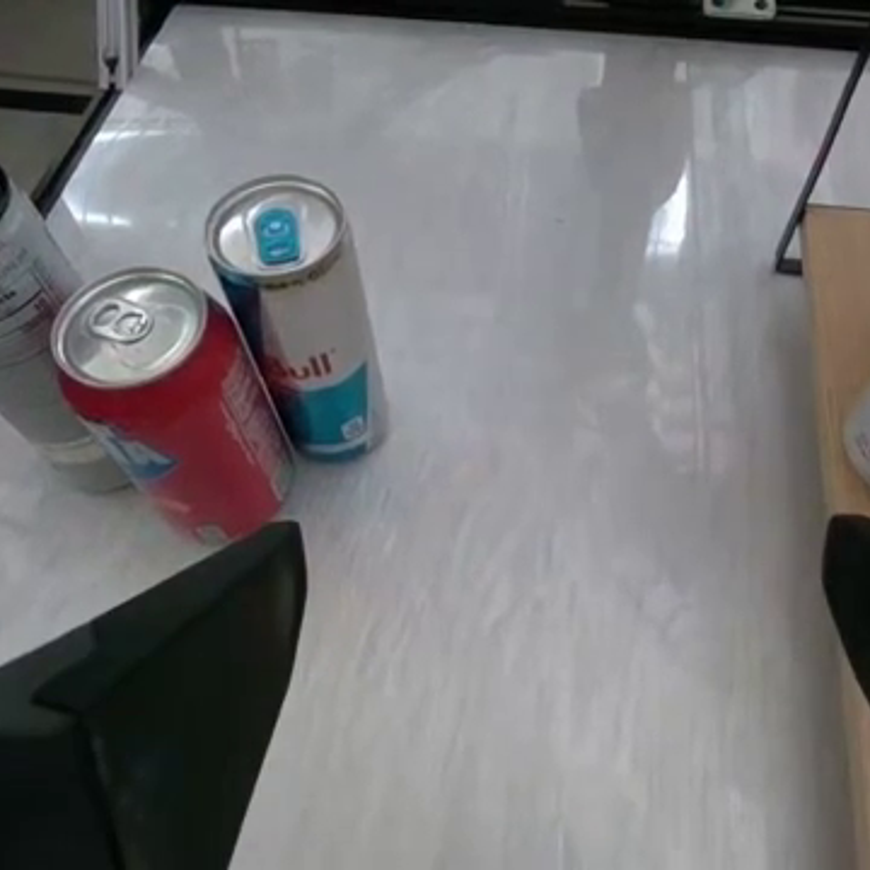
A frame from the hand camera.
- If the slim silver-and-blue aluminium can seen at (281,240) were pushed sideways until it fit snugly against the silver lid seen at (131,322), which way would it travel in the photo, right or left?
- Left
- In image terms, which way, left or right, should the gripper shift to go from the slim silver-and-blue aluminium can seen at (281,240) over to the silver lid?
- Left
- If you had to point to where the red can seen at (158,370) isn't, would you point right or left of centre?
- Right
